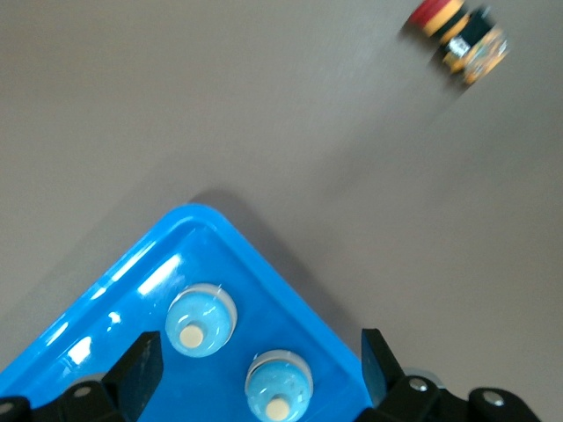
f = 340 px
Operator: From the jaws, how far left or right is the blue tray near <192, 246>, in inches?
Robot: 2.9 left
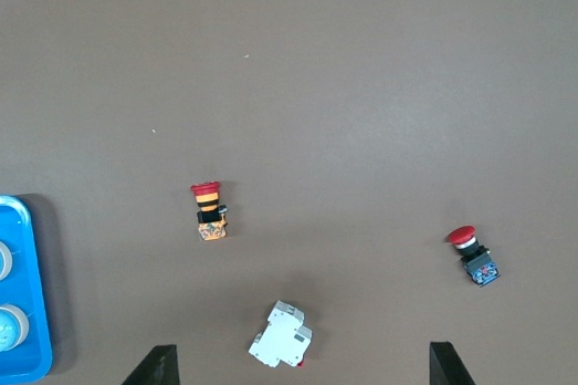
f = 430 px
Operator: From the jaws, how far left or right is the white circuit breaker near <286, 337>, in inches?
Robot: 1.8 left
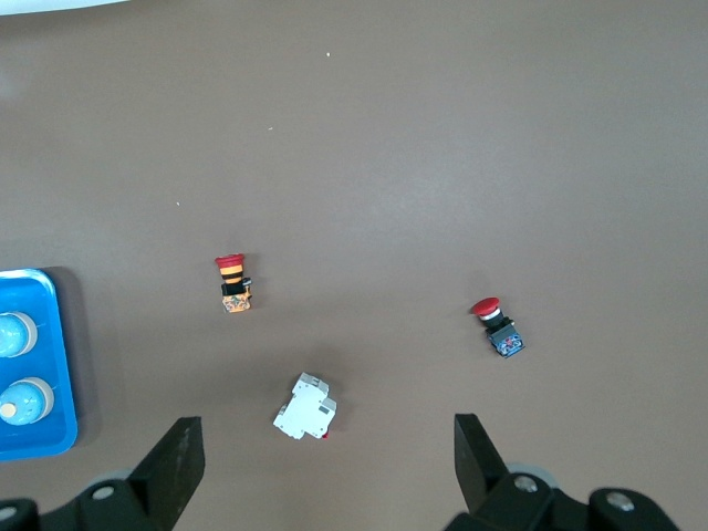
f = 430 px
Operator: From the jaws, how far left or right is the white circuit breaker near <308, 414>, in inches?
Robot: 2.0 left
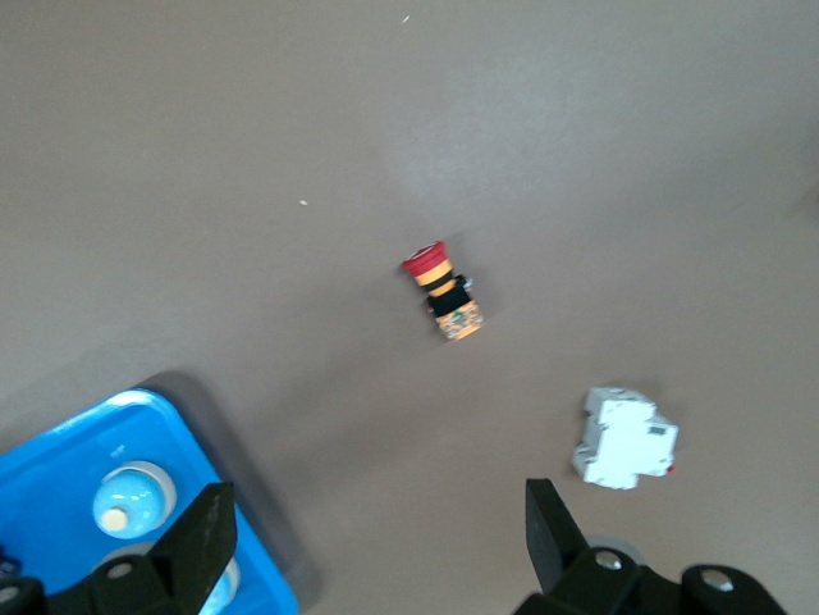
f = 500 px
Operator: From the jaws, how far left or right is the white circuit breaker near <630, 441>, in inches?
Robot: 7.7 right
